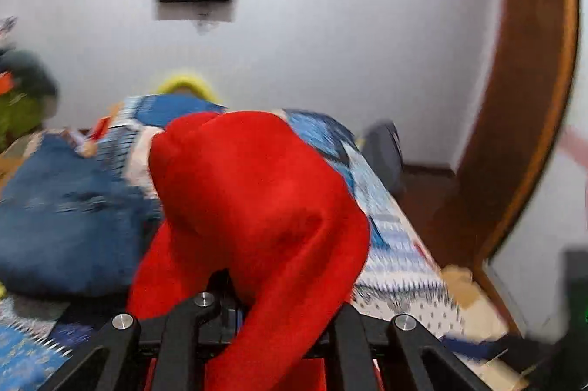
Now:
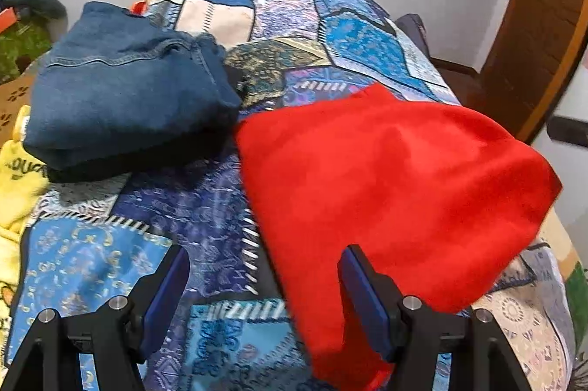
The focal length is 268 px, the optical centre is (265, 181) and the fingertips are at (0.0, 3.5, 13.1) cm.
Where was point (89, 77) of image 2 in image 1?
[32, 224]
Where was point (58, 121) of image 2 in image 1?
[4, 265]
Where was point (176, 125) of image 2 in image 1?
[91, 289]
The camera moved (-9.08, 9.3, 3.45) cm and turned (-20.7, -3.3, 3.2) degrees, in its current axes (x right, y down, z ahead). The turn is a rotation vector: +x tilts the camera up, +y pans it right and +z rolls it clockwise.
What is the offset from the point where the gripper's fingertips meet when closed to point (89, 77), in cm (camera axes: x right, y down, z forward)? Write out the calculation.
Match in image 1: (32, 224)
Lens distortion: too large to triangulate
Depth by eye ≈ 22.8 cm
Right of the camera ≈ -19.1 cm
Down from the camera ≈ -11.2 cm
Offset = (right, down, depth) - fingertips = (-19.1, -11.2, 22.8) - (0.0, 3.5, 13.1) = (-19.1, -14.7, 9.7) cm
If I closed now, would that point be between the fingertips? no
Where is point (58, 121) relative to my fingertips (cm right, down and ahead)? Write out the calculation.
Match in image 1: (4, 265)
Lens distortion: too large to triangulate
Depth by eye ≈ 19.5 cm
Right of the camera ≈ -19.9 cm
Down from the camera ≈ -5.7 cm
Offset = (right, down, depth) - fingertips = (-19.9, -5.7, 19.5) - (0.0, 3.5, 13.1) = (-19.9, -9.2, 6.4) cm
If I closed now, would that point be between the fingertips? no
